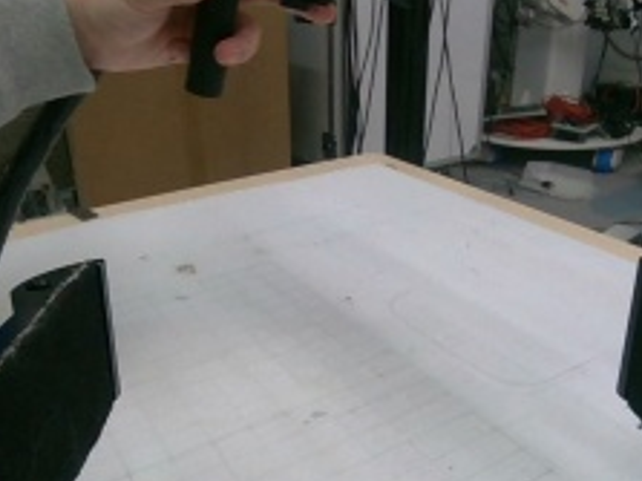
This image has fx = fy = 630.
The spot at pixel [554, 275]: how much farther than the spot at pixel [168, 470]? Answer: roughly 21 cm
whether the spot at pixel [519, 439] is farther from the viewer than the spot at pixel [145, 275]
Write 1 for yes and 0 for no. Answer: 0
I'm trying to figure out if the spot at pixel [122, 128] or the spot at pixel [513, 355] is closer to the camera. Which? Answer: the spot at pixel [513, 355]
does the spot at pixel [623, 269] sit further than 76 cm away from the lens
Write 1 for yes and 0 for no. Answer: 0
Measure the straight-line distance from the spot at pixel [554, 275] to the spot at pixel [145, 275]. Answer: roughly 36 cm
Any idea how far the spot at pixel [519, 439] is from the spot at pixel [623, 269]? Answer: roughly 26 cm
